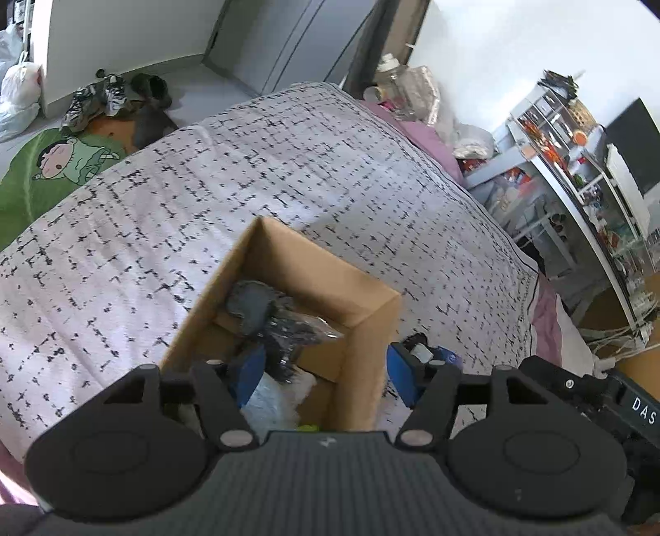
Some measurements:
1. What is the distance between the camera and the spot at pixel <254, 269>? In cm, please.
It's about 31.7 centimeters away.
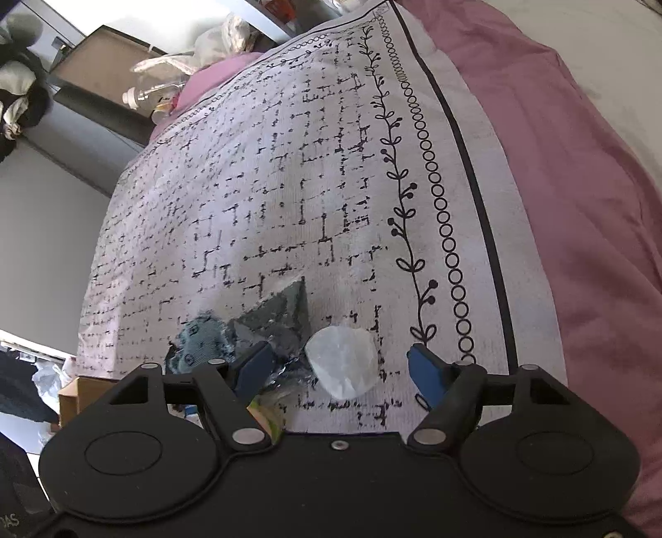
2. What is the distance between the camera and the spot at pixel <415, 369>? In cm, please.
It's about 12.1 centimeters away.
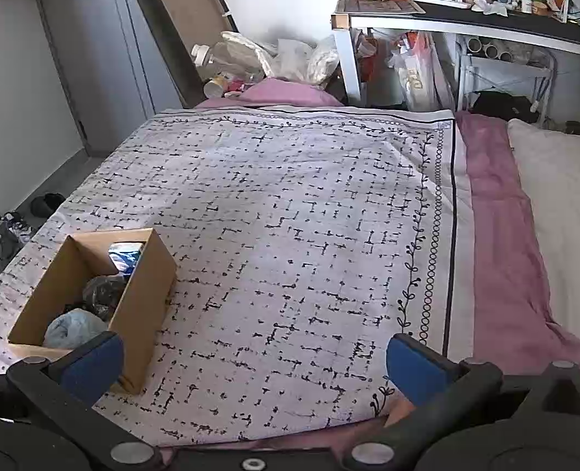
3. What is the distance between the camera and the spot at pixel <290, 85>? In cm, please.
It's about 104.4 centimeters away.
